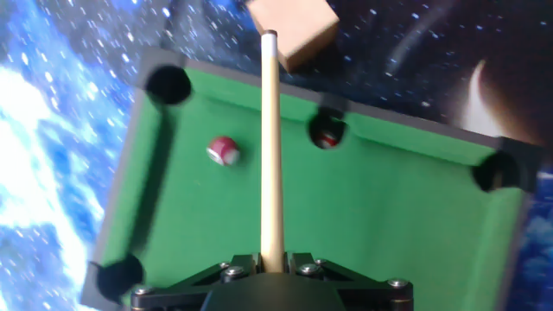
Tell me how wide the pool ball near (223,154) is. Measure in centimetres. 2.6
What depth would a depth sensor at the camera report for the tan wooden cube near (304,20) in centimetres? 34.1
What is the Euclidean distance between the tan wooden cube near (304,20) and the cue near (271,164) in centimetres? 20.0
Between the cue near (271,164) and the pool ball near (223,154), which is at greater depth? pool ball
